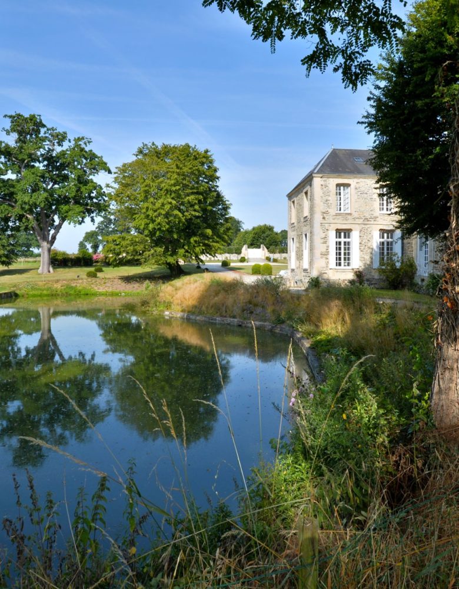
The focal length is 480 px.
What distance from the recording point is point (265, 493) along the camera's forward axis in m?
3.19

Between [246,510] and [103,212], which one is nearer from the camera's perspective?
[246,510]

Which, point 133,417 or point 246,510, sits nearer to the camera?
point 246,510

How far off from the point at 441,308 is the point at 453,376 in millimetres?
457

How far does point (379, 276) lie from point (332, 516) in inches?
770

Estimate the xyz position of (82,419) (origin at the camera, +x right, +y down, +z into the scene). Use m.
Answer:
(-1.74, 1.47, 5.70)

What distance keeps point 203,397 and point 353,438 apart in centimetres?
332

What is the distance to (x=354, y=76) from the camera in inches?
171

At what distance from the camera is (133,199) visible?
27062 millimetres

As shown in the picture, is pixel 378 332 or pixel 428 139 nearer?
pixel 378 332

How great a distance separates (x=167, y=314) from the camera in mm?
16109

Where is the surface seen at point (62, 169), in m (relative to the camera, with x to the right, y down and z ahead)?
(-10.91, -8.15, 31.48)

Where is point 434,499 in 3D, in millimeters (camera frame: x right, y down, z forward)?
(954, 951, 2248)

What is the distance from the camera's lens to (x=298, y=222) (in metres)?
24.6

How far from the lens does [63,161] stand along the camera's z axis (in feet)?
100

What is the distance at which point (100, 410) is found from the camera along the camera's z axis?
235 inches

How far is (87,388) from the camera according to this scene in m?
6.98

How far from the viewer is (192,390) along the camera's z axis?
6781 mm

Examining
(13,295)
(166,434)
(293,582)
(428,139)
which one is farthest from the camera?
(13,295)

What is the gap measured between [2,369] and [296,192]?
1921cm

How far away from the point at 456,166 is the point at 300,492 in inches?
93.4

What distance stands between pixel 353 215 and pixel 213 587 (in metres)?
21.1

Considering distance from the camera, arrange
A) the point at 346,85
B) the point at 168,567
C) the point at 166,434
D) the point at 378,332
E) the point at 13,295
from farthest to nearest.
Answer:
the point at 13,295, the point at 378,332, the point at 166,434, the point at 346,85, the point at 168,567
